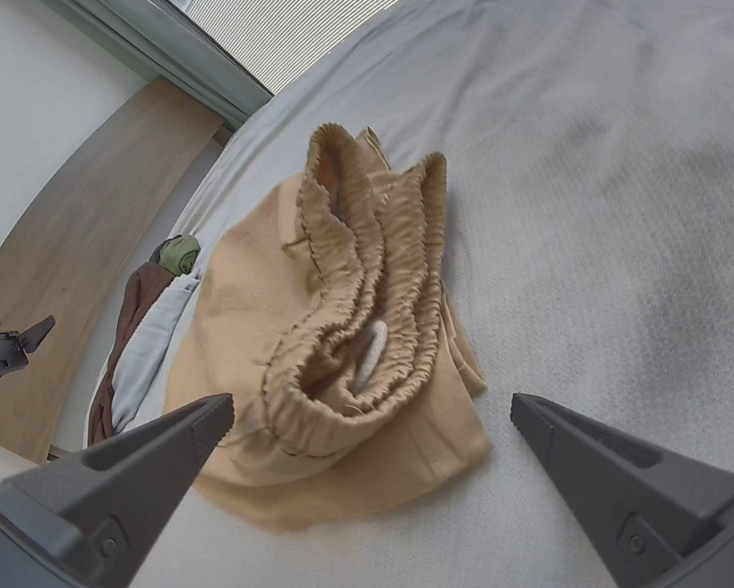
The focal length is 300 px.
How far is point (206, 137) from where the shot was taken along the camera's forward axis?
1.12m

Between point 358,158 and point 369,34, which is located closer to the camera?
point 358,158

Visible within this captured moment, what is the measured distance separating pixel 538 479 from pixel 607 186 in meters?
0.11

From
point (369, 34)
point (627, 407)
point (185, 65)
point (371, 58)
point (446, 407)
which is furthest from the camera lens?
point (185, 65)

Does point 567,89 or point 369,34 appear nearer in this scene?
point 567,89

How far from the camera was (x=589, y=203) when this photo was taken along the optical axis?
0.10m

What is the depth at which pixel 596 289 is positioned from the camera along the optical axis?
0.09 m

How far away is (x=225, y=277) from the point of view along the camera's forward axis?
21.8cm

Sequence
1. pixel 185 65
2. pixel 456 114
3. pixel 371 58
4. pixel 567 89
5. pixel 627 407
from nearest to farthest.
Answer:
pixel 627 407 < pixel 567 89 < pixel 456 114 < pixel 371 58 < pixel 185 65

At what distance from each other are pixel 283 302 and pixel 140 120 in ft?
4.32

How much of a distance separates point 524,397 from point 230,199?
599 millimetres

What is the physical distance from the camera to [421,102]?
22.5 centimetres

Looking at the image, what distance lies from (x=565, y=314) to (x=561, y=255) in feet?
0.08

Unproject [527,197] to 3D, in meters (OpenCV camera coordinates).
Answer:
(0.072, -0.041, 0.120)

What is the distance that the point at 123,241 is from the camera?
0.85 metres

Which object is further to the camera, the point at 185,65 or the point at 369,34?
the point at 185,65

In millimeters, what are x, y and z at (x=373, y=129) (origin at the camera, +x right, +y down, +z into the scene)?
(6, -156, 260)

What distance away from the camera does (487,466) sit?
0.09 meters

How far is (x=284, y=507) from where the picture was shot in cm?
13.0

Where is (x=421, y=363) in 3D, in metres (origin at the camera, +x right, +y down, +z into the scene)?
(0.020, 0.026, 0.110)

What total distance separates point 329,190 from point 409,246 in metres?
0.05

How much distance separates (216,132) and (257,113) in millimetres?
254

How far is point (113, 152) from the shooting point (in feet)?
2.72
